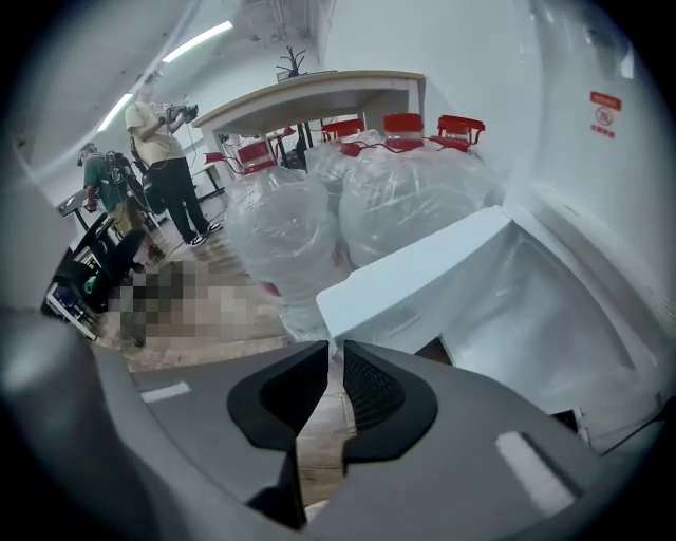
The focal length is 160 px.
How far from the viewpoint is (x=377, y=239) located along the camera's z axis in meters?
0.273

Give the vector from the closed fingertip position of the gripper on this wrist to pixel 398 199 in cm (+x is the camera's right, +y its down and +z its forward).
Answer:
(10.0, -15.3, 11.3)

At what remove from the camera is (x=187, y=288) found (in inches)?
31.28

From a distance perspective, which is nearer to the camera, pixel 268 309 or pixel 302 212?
pixel 302 212

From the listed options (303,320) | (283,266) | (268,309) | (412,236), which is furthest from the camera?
(268,309)

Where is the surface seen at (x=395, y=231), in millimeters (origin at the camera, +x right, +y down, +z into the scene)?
(98, -57, 253)

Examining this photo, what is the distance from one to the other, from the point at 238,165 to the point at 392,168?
0.290 m

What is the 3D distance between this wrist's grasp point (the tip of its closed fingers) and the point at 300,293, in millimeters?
275

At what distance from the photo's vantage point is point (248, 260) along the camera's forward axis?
31.3cm

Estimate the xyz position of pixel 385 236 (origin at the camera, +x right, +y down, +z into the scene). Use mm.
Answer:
(83, -51, 264)

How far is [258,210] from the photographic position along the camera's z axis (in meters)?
0.260

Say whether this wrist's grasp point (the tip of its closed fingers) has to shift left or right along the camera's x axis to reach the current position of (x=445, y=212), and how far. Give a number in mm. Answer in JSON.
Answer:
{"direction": "right", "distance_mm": 174}

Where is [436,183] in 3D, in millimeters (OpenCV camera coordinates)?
(145, -120, 194)

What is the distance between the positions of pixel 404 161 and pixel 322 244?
20.5cm

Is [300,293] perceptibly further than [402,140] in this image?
Yes

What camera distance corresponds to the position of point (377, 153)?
207mm

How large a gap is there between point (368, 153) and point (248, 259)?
11.68 inches

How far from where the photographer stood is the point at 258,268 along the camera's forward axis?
32.0 centimetres

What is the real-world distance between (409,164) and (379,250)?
151mm

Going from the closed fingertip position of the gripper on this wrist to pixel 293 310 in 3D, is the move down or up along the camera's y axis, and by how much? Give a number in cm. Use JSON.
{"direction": "down", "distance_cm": 6.4}

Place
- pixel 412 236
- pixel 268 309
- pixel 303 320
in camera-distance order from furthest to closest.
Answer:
pixel 268 309
pixel 303 320
pixel 412 236

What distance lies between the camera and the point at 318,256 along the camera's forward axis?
0.328 meters

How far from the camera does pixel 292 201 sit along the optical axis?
0.269 metres

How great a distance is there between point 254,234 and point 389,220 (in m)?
0.241

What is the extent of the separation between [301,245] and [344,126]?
1.178 feet

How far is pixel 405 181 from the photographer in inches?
8.01

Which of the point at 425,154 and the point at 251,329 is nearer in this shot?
the point at 425,154
